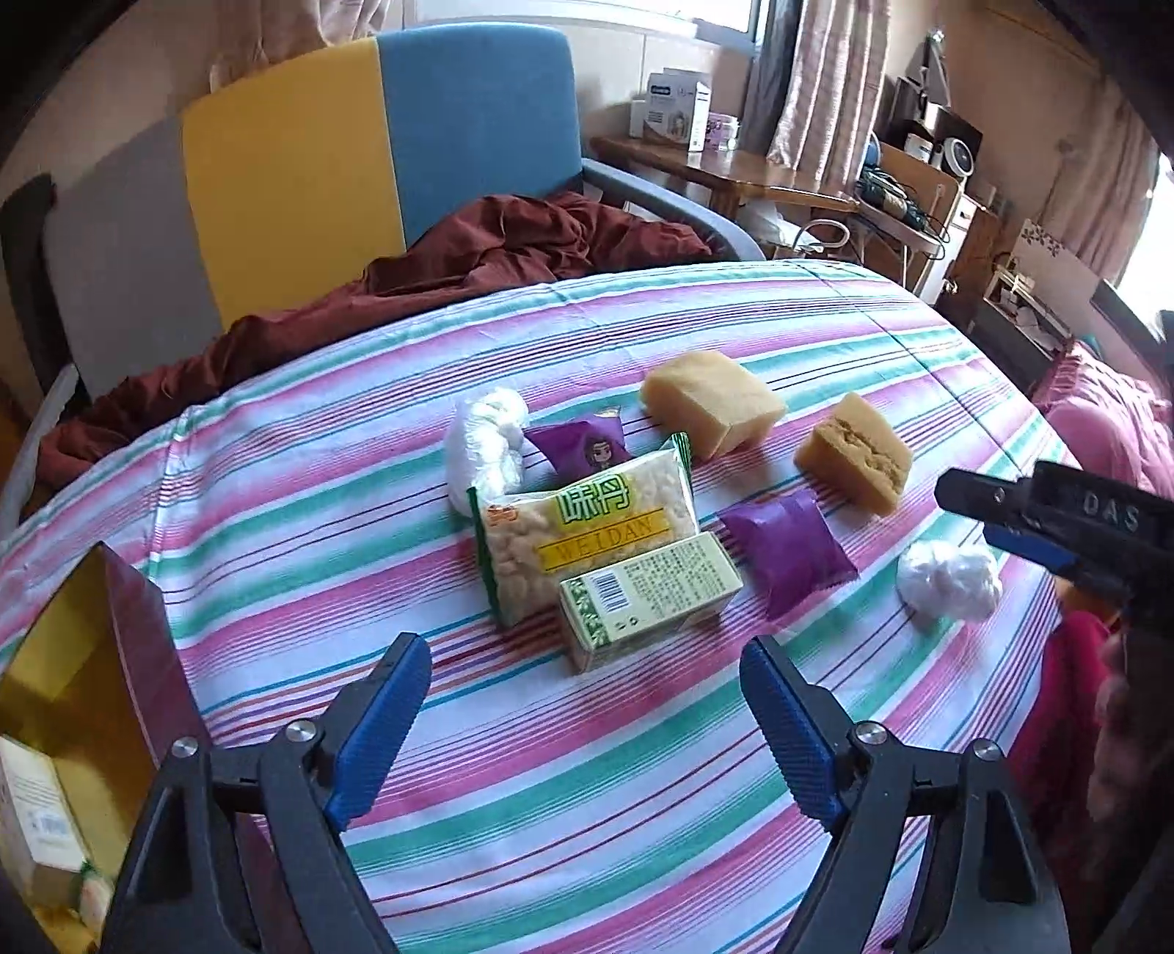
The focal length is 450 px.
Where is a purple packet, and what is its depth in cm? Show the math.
Position in the image: (580, 451)
Endpoints: (545, 457), (622, 430)
Apparent size = √((622 − 545)² + (457 − 430)²) = 82 px
Actual size ≈ 4.2 cm
Depth = focal length × actual size ÷ apparent size = 450 × 4.2 ÷ 82 = 23.0 cm
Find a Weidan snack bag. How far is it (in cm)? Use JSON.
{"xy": [588, 536], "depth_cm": 18.6}
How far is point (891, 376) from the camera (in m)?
0.34
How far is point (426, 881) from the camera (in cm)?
12.2
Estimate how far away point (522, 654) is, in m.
0.18
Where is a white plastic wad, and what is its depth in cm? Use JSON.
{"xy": [485, 448], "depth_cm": 20.5}
